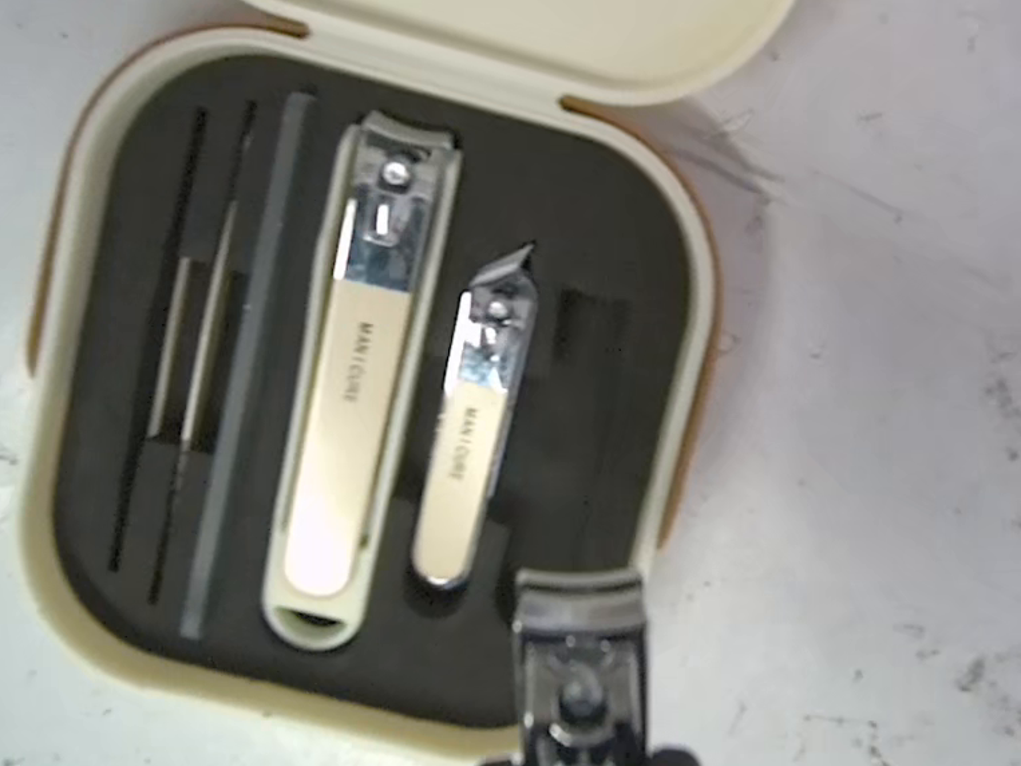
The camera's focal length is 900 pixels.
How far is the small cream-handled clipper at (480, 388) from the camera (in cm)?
14.8
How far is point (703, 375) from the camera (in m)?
0.150
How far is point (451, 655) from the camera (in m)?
0.159
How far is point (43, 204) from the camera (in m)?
0.164
